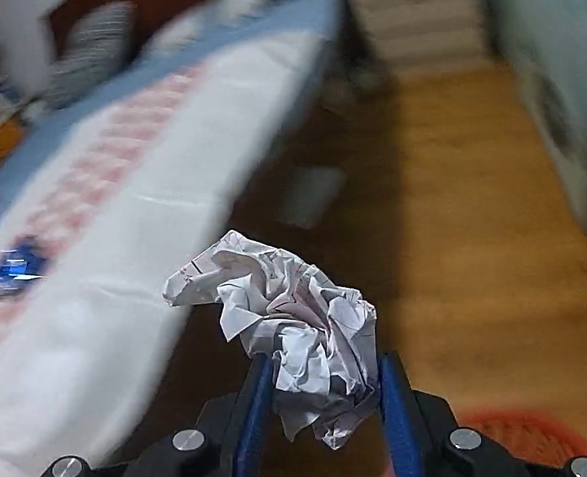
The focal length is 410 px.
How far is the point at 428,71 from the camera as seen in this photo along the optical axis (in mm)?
1599

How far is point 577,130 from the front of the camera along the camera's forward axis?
0.726 m

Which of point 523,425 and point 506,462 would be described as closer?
point 506,462

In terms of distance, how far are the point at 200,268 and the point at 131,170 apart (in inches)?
23.65

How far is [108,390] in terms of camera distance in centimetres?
32.6

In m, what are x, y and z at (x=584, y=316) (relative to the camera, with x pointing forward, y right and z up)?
(0.643, 0.565, -0.147)

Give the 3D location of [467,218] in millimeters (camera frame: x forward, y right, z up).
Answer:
(950, 429, 54)

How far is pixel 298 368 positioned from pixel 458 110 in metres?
1.435

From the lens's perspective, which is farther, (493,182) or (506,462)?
(493,182)

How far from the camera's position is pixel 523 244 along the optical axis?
0.824 metres

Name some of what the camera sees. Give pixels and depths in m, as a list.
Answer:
- crushed blue can (17, 266): 0.545 m
- crumpled white paper ball (297, 316): 0.130 m
- bed (70, 340): 0.358 m

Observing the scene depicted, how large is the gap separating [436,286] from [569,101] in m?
0.543

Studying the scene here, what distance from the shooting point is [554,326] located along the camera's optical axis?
0.660 meters

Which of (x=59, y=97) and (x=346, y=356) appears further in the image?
(x=59, y=97)

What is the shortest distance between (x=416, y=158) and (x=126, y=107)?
0.894 m

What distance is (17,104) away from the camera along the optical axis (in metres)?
2.306

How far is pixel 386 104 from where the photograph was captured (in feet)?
5.023

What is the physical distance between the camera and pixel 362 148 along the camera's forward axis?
1.342 m
